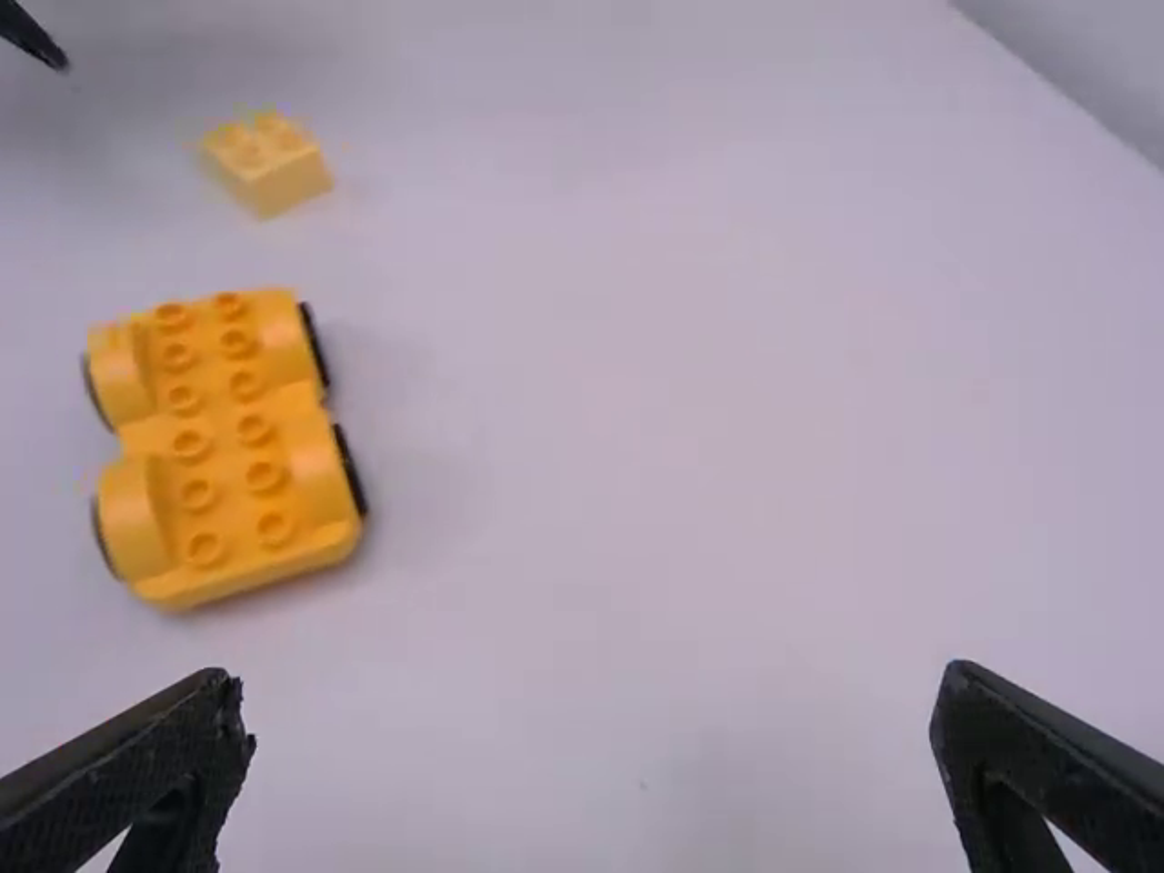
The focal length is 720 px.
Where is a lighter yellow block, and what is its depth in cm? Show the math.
Pixel: (268, 162)
Opposite edges: (223, 182), (311, 140)
Span in the image = sqrt((311 - 223)^2 + (182 - 140)^2) = 98 px
Actual span ≈ 3.6 cm
Distance = focal length * actual span / span in the image = 720 * 3.6 / 98 = 26.4 cm
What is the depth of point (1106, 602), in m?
0.210
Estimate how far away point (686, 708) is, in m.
0.181
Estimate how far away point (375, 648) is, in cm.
18.3
